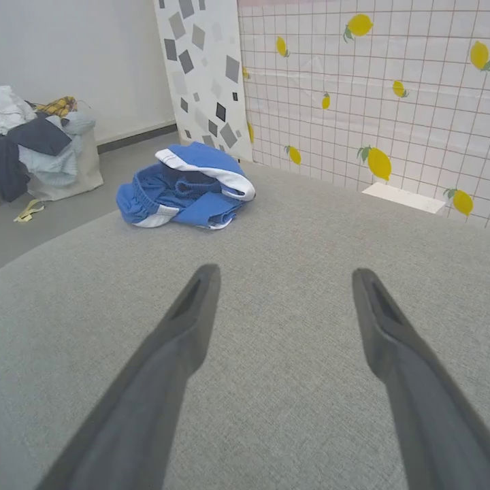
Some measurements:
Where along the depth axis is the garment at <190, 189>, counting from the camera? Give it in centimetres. around 48.6 centimetres
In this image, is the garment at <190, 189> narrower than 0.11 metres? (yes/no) no
